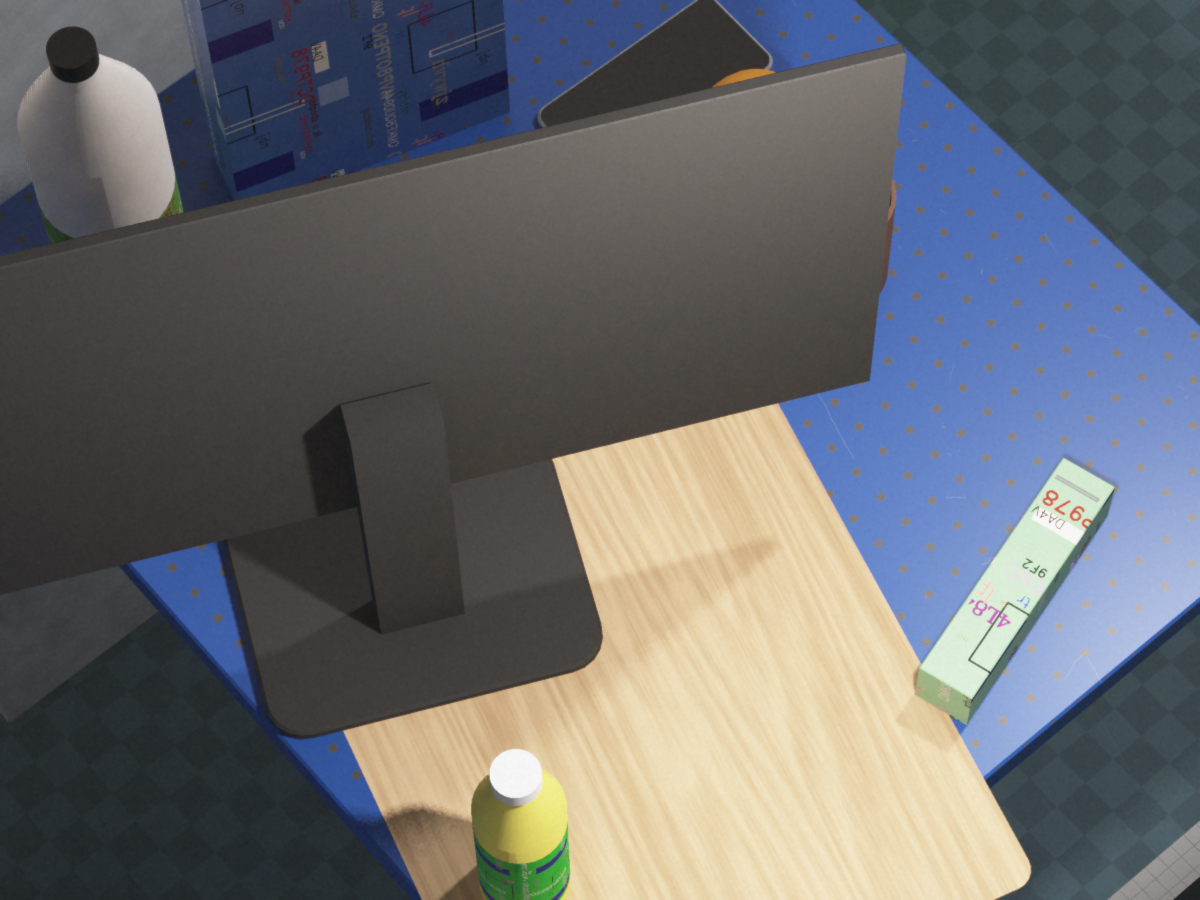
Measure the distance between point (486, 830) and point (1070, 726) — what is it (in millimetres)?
1213

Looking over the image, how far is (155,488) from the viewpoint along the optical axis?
2.161 metres

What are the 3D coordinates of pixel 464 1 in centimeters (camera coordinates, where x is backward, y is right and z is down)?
(-240.5, -8.8, -29.2)

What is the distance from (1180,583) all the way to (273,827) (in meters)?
1.117

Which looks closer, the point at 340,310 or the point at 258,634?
the point at 340,310

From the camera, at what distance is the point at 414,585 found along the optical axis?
2307 millimetres

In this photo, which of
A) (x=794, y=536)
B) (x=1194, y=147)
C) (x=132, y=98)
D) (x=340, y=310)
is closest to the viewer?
(x=340, y=310)

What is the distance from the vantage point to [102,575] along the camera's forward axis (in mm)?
3210

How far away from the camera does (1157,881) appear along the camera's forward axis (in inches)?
68.68

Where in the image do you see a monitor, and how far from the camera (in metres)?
[437,373], 2.129 metres

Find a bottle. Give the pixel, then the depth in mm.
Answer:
(521, 831), 2158 mm

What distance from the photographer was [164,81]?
269.6 cm

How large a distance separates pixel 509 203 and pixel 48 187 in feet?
1.368

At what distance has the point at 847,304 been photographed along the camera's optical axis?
7.182ft

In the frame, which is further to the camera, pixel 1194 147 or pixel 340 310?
pixel 1194 147

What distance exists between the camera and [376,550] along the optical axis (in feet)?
7.380

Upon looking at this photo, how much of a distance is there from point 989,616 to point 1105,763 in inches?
38.52

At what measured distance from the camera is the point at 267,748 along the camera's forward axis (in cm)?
328.0

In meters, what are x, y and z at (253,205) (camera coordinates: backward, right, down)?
(-1.920, -0.180, -0.127)
